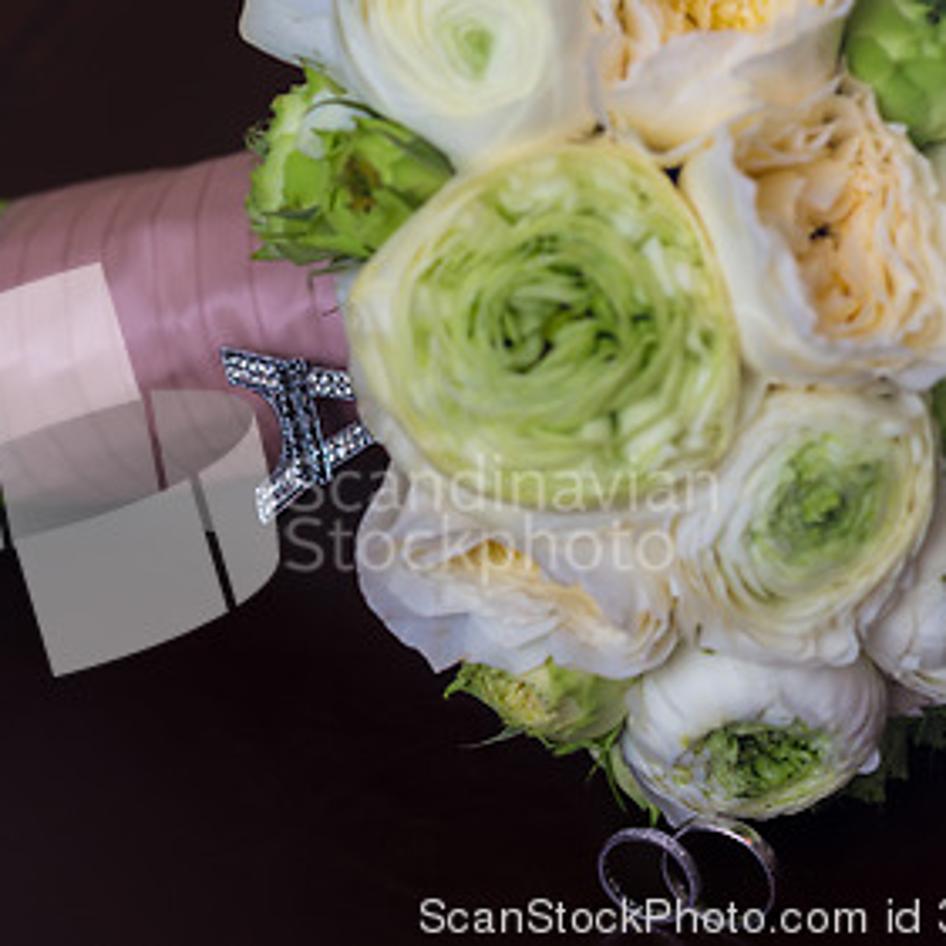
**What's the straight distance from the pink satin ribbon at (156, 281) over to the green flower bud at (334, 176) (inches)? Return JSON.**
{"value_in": 6.3}

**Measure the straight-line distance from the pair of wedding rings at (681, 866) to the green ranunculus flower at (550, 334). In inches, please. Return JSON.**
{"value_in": 5.6}

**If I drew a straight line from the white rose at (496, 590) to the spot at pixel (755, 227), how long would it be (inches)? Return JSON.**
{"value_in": 3.9}

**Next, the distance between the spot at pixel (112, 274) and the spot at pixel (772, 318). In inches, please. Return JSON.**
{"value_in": 9.8}

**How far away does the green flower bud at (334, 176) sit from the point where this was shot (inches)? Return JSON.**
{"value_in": 22.9}

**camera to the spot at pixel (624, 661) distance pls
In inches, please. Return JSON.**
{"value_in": 22.9}

